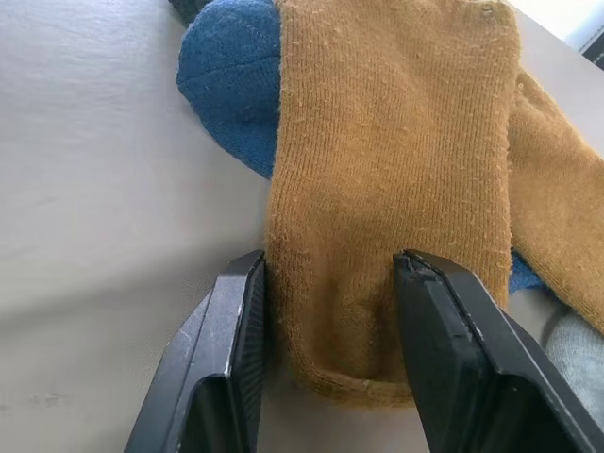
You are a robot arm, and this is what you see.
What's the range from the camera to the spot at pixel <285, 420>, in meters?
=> 0.083 meters.
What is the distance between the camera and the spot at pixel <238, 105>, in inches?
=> 4.4 inches.
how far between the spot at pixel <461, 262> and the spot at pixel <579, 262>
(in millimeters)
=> 61 millimeters.
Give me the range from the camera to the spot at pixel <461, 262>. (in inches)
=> 3.9 inches.
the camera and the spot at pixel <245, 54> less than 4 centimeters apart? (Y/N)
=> N.
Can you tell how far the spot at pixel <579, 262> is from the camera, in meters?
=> 0.127 meters.
